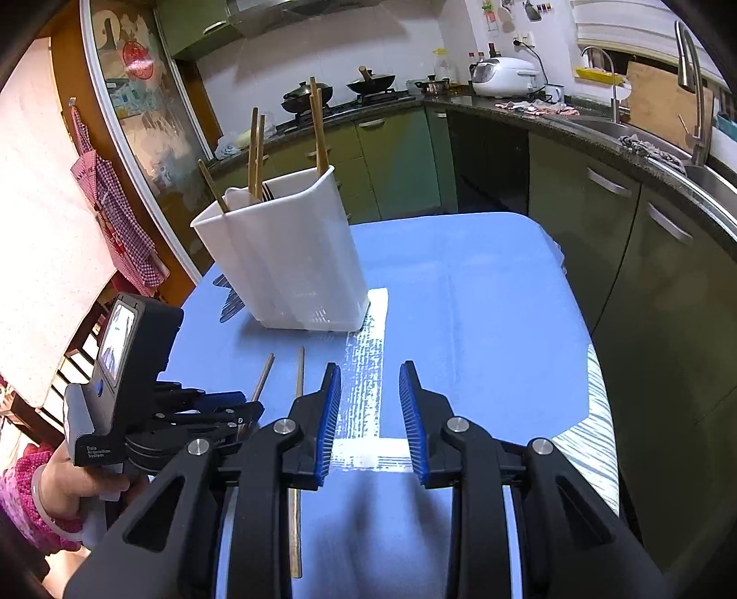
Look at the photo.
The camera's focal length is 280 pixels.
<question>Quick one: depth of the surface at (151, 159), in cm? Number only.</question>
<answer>87.3</answer>
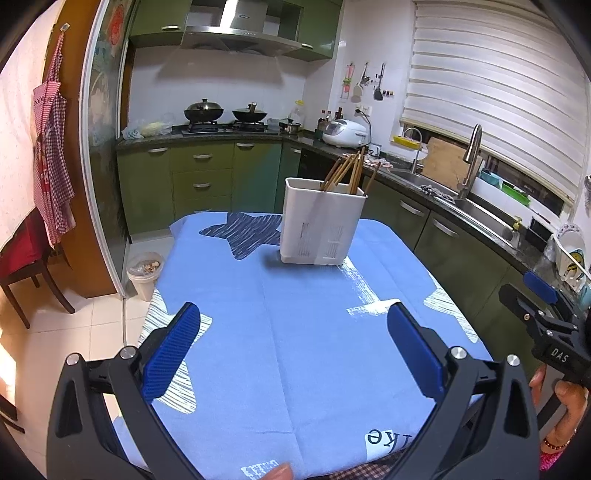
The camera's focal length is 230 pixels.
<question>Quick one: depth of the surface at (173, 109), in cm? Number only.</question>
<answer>153.4</answer>
